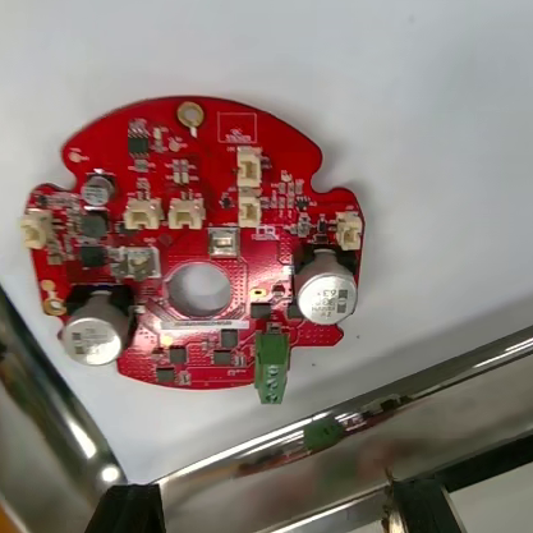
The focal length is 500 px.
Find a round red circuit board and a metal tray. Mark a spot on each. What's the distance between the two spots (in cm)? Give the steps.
Round red circuit board: at (197, 242), depth ≈ 13.7 cm
Metal tray: at (368, 416), depth ≈ 16.1 cm
Gap in the image plane ≈ 7.5 cm
Depth gap = 16.1 - 13.7 = 2.4 cm
Total distance = √(gap in the image plane² + depth gap²) = √(7.5² + 2.4²) = 7.9 cm
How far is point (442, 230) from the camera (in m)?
0.151
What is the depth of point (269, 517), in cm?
15.1
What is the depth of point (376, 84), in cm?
13.7
